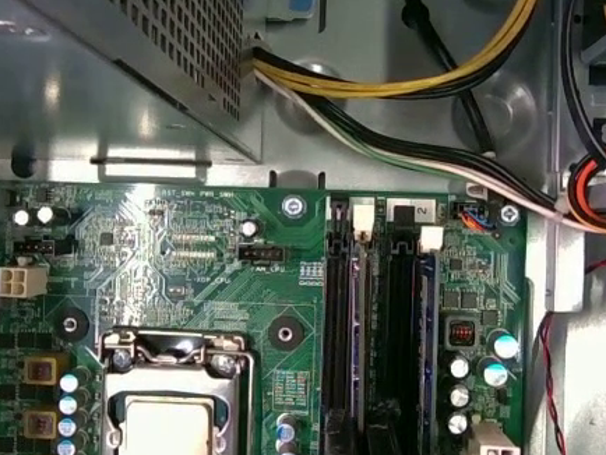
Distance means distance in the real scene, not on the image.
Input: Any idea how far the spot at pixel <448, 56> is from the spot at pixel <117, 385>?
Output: Approx. 161 millimetres
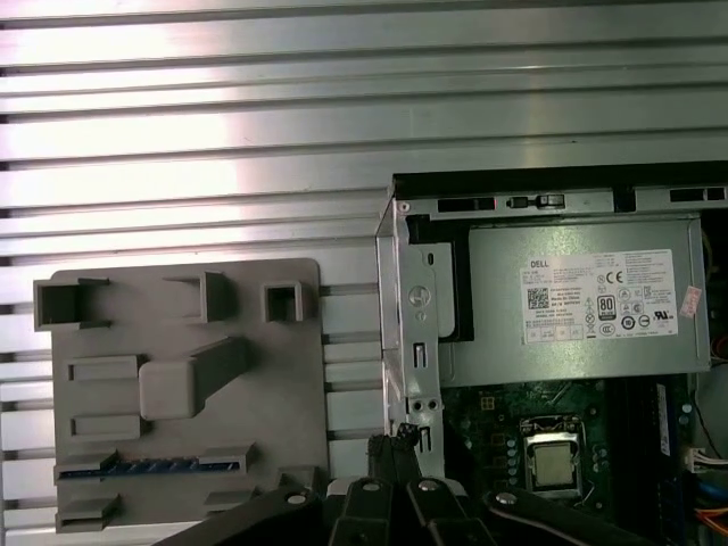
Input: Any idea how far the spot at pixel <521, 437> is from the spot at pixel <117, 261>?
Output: Approx. 358 millimetres
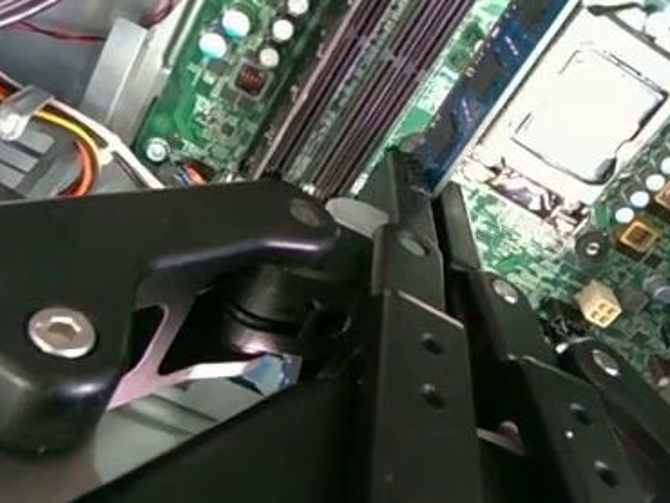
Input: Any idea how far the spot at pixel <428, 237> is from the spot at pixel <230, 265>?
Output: Approx. 46 millimetres
